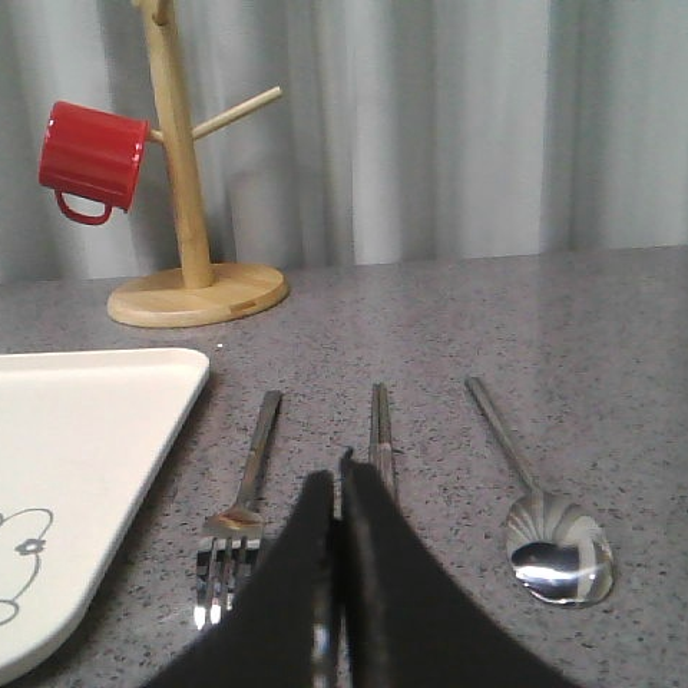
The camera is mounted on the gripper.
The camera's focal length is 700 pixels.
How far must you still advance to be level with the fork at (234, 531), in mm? 121 millimetres.
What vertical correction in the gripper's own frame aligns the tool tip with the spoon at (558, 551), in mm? 94 millimetres down.
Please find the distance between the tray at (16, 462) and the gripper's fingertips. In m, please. 0.288 metres.
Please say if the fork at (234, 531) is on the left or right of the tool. Left.
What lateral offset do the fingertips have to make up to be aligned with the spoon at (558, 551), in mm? 78 millimetres right.
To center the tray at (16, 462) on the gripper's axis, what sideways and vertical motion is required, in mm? 161 millimetres left and 116 millimetres down.
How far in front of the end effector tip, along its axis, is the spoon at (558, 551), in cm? 11.3 centimetres.
